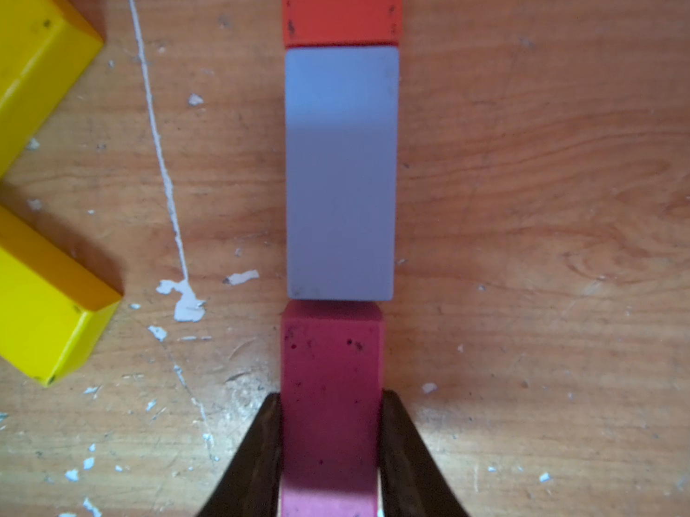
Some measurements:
Tell me which is closer to the gripper: the magenta block at (331, 360) or the grey-purple block at (340, 171).
(A) the magenta block
(B) the grey-purple block
=> (A)
For a student exercise: find the displacement, in the gripper frame, from the fingertips to the red block at (343, 2).
(A) right: 0.2 cm; down: 10.0 cm; forward: 2.8 cm
(B) right: 0.2 cm; up: 10.0 cm; forward: 2.8 cm
=> (B)
